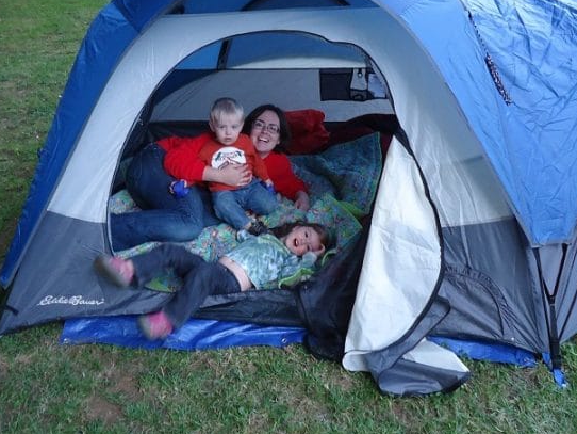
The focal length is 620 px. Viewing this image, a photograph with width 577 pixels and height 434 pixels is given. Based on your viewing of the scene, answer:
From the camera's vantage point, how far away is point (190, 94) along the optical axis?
14.2ft

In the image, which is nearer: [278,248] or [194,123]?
[278,248]

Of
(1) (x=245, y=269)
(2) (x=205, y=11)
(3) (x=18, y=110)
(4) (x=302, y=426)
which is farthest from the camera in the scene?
(3) (x=18, y=110)

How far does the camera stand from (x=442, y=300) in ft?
8.63

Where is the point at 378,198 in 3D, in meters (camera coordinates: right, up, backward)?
(0.38, 0.08, -2.62)

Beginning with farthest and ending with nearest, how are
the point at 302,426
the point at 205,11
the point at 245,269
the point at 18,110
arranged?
1. the point at 18,110
2. the point at 205,11
3. the point at 245,269
4. the point at 302,426

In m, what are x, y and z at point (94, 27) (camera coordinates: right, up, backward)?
(-0.95, 0.92, -2.93)

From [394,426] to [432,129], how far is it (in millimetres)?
1199

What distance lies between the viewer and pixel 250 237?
130 inches

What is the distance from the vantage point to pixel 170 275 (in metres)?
2.95

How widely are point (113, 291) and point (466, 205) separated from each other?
1.61 meters

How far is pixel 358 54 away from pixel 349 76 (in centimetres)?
25

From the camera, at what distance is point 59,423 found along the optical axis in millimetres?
2350

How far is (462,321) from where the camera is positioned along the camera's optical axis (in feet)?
8.89

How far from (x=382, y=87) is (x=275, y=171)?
1140 mm

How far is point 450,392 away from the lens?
2489 mm

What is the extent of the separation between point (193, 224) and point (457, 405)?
1617 millimetres

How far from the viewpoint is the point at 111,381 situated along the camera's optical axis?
2552 millimetres

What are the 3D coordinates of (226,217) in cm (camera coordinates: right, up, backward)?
(-35, 0, -349)

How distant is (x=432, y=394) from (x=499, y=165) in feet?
3.09

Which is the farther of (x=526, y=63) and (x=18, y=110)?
(x=18, y=110)

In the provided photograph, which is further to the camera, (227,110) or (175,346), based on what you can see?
(227,110)

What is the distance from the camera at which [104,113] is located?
9.41 ft
